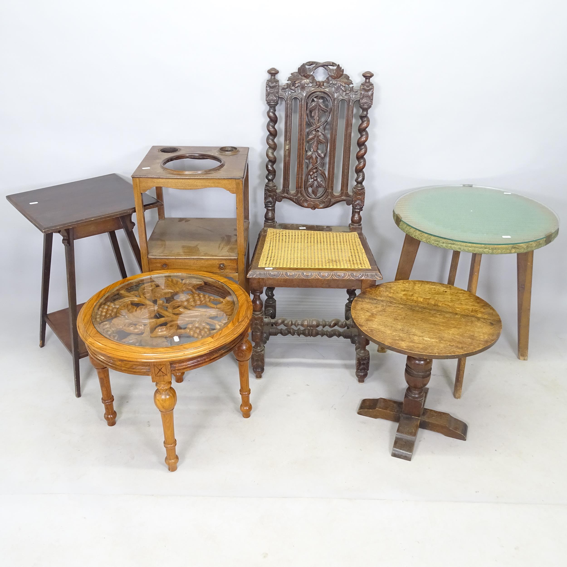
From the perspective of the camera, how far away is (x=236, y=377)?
2.70 metres

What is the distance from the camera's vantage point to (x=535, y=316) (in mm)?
3141

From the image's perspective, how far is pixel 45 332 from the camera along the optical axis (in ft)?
9.73

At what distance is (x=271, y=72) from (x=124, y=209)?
96 centimetres

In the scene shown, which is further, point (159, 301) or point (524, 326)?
point (524, 326)

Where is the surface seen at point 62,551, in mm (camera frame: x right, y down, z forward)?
(-763, 925, 1812)

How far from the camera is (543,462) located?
7.14ft

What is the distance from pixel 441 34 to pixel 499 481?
79.9 inches

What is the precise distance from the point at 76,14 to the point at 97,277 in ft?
4.72

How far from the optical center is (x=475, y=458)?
2.20 m

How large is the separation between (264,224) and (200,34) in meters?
0.99

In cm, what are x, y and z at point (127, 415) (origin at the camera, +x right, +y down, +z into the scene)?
(-72, 61, 242)

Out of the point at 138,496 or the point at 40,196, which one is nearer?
the point at 138,496

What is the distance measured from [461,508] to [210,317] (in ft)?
3.95

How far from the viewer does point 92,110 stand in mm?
2723

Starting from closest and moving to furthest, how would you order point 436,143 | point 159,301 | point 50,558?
point 50,558 → point 159,301 → point 436,143

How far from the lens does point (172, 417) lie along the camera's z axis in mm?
2047

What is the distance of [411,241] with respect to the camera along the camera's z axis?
260 cm

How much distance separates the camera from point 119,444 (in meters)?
2.26

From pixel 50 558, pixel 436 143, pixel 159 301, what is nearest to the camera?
pixel 50 558

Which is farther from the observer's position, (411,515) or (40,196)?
(40,196)

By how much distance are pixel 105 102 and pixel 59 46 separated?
0.32m

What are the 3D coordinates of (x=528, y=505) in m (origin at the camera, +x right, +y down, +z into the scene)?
(0.93, 0.84, 1.99)
